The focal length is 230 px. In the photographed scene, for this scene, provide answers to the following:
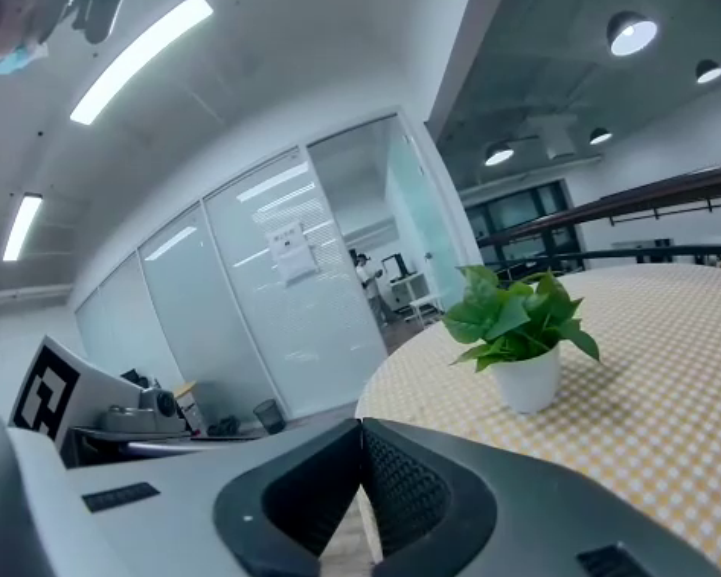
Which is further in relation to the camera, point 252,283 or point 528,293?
point 252,283

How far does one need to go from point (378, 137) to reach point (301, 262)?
1.42m

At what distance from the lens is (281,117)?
1.86 metres

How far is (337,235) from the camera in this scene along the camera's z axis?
6.292 feet

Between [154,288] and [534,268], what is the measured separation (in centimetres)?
689.2

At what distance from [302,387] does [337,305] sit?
2.829 ft

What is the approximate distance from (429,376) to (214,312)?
2.19 metres

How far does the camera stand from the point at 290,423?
196.7 centimetres

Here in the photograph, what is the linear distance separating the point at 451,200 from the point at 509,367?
6.121 ft

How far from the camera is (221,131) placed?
188.7 centimetres

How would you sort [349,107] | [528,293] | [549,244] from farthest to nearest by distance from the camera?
[349,107], [549,244], [528,293]

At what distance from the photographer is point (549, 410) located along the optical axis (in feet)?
0.78

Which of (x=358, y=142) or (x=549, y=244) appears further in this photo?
(x=358, y=142)

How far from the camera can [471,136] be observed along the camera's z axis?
149.87 inches

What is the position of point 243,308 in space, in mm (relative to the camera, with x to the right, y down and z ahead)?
(-1085, 172, 1988)

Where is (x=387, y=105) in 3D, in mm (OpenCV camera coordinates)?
(247, -1664, 1807)

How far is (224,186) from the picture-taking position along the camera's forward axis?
6.333 feet

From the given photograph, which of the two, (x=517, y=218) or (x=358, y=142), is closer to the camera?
(x=358, y=142)

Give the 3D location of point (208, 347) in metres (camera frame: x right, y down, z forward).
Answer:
(-1.545, 0.581, 2.032)

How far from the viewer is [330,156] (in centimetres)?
207.5

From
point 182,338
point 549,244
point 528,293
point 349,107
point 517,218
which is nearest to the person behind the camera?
point 528,293

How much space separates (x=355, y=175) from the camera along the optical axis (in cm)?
244.6

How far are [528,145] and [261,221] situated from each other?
479.3 cm
